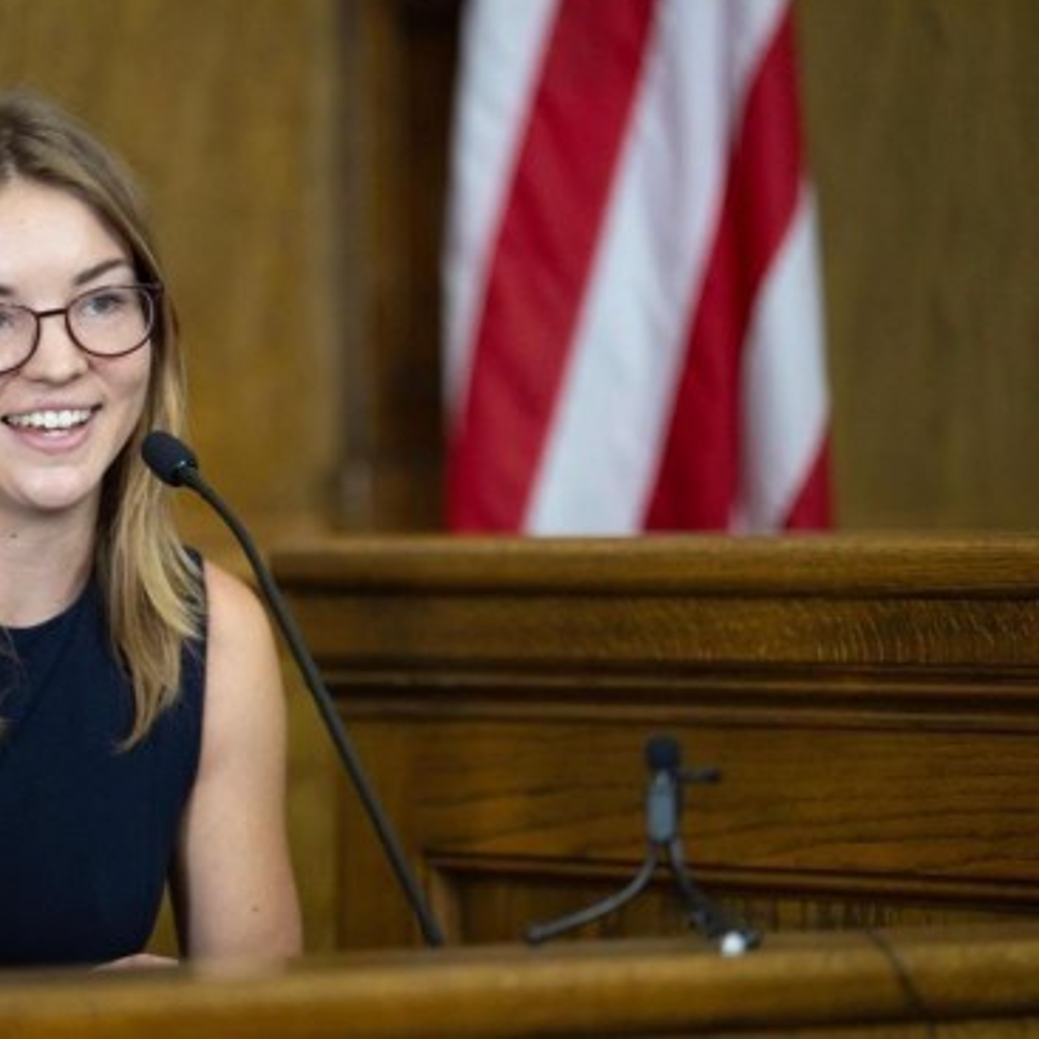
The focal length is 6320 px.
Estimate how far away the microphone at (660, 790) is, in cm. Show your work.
Edge pixels: (662, 736), (662, 845)
Real size across the line of sight ~ 7.1 cm
Size in pixels = 845 - 736 = 109 px
Depth = focal length * real size / size in pixels = 6320 * 7.1 / 109 = 411.7 cm
